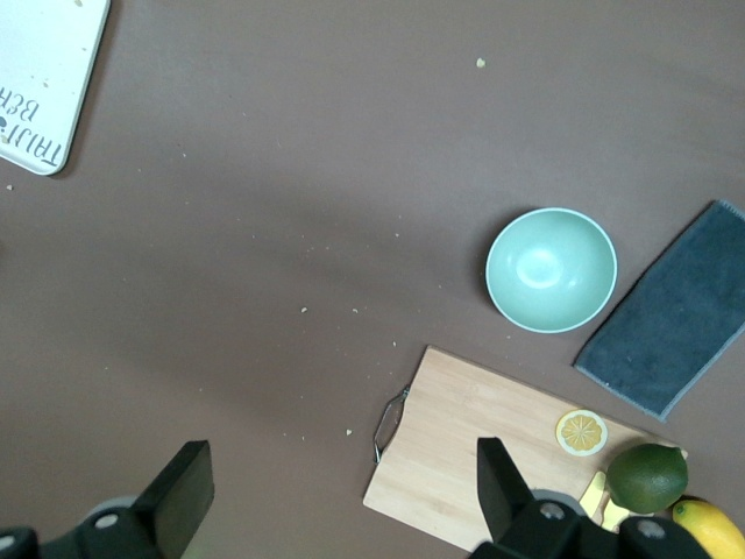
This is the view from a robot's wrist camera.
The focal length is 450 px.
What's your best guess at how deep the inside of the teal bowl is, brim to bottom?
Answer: 3.8 centimeters
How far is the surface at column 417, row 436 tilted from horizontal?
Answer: 0 deg
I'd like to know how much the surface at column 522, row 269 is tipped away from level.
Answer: 7 deg
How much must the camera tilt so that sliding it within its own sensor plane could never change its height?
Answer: 12 deg
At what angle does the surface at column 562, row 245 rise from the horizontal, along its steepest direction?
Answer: 23 deg
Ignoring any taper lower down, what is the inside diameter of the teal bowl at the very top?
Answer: 12.5 centimeters
